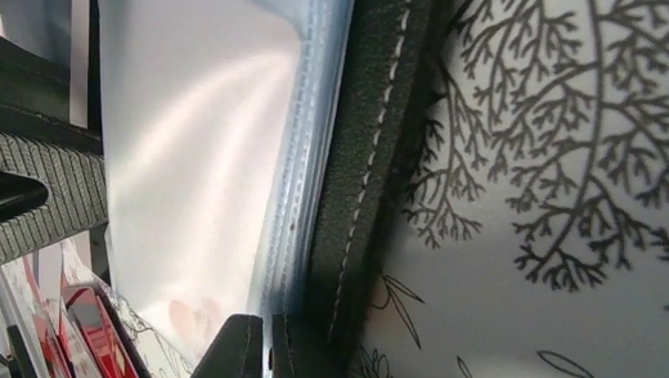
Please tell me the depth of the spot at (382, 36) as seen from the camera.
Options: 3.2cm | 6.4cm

6.4cm

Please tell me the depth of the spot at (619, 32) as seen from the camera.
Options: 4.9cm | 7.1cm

4.9cm

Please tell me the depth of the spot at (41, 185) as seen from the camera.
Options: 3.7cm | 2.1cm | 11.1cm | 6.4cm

11.1cm

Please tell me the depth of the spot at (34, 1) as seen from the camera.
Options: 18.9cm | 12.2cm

12.2cm

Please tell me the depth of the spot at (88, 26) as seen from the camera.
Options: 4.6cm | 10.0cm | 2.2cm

10.0cm

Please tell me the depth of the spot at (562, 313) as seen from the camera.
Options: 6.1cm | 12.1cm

6.1cm

